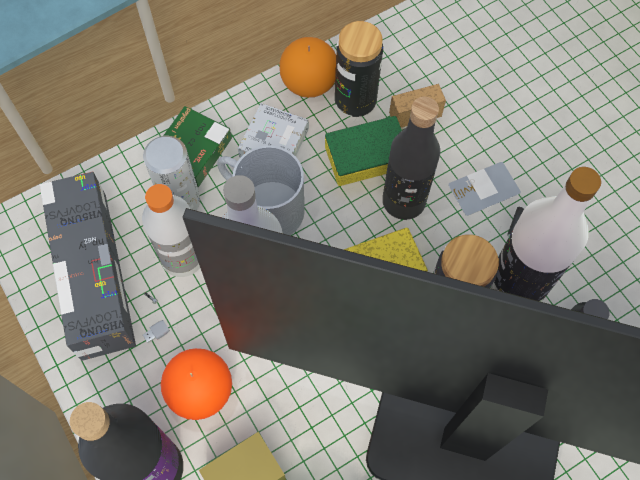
camera range gap the box at <86, 267> over the monitor at <428, 354> - 0.26 m
sensor-to-point <6, 414> distance - 1.47 m
nearer to lens (the card at <484, 188> / point <170, 105>) - the card at <484, 188>
viewer distance to the plug at <156, 331> - 1.03 m
farther target (point <49, 69>, point <46, 401>) - point <49, 69>
point <152, 125> camera distance - 2.23 m
point <394, 25> depth value - 1.23 m
